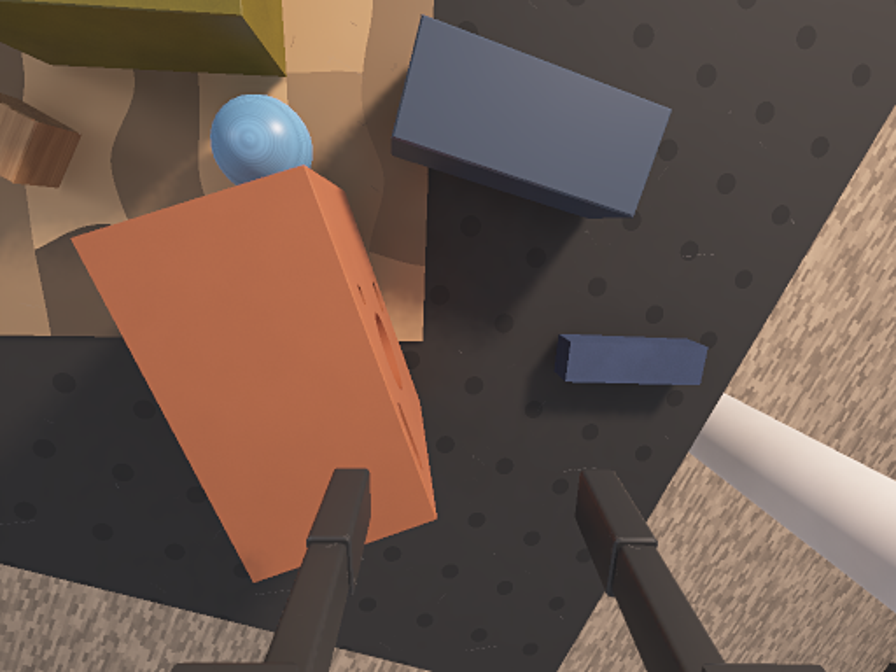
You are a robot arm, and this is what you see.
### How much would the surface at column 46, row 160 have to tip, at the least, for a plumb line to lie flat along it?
about 0°

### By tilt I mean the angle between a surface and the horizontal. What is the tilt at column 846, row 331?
about 0°

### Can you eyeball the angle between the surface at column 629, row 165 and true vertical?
about 90°

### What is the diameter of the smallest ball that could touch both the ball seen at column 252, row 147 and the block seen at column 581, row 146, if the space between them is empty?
about 0.04 m

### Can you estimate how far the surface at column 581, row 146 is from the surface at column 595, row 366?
about 0.12 m

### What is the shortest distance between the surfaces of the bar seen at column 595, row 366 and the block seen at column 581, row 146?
about 0.07 m

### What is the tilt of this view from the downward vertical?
about 16°

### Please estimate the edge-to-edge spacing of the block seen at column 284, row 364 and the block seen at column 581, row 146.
about 0.03 m

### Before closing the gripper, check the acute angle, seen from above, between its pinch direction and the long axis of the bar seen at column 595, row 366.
about 3°

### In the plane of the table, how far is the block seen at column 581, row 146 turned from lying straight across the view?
about 16°

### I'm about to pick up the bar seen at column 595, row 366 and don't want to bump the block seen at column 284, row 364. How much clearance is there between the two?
about 0.08 m

